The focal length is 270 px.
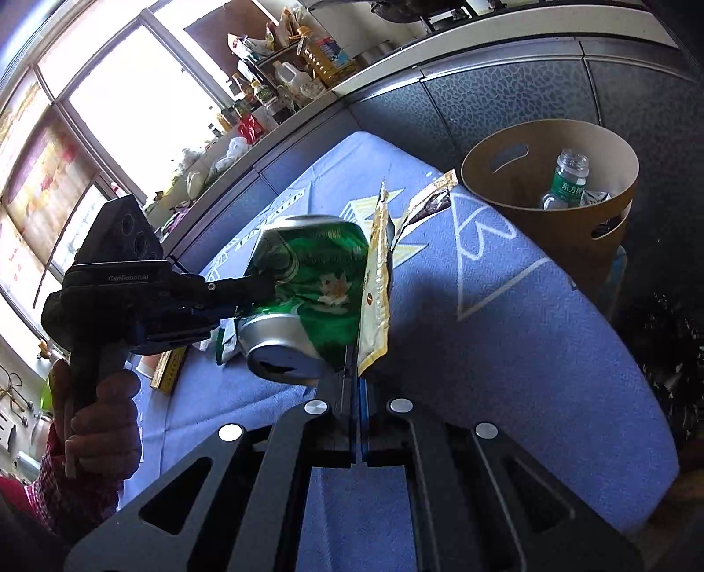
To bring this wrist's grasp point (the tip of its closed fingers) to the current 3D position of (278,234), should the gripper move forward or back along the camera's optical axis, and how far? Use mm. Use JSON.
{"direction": "forward", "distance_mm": 24}

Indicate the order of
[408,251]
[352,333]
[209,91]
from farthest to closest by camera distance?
1. [209,91]
2. [408,251]
3. [352,333]

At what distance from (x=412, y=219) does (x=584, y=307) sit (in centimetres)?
14.0

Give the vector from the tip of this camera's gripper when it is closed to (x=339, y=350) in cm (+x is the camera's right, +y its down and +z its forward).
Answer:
(-0.9, -0.5, 0.8)

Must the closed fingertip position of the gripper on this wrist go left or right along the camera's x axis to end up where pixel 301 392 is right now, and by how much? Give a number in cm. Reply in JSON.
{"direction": "left", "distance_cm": 3.6}

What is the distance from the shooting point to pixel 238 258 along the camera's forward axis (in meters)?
0.424

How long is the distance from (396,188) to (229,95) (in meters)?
1.359

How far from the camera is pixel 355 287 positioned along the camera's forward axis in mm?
150

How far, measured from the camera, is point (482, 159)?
0.291m

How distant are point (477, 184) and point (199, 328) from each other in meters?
0.324

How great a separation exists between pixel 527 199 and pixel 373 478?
381 millimetres

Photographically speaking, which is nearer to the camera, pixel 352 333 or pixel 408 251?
pixel 352 333

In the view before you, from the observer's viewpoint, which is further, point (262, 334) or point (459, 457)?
point (262, 334)

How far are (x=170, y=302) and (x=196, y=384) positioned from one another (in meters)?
0.191

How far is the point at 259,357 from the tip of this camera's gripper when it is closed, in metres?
0.053

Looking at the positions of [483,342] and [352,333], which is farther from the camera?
[352,333]

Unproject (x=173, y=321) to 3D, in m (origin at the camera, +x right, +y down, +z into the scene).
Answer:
(-0.141, 0.026, 0.176)

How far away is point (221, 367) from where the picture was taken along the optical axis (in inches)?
9.76

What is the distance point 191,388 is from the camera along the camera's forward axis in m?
0.263

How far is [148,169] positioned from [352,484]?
63.03 inches

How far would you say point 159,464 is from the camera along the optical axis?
0.714ft

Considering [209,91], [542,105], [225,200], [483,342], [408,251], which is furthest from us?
[209,91]

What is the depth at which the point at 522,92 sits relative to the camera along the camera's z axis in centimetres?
29.5

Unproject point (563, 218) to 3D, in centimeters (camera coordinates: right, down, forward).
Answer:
(16.2, -5.5, 15.9)

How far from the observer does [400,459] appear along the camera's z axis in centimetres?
6.7

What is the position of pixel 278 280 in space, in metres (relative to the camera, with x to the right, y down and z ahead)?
(-0.046, -0.005, 0.160)

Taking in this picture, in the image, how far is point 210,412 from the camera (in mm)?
217
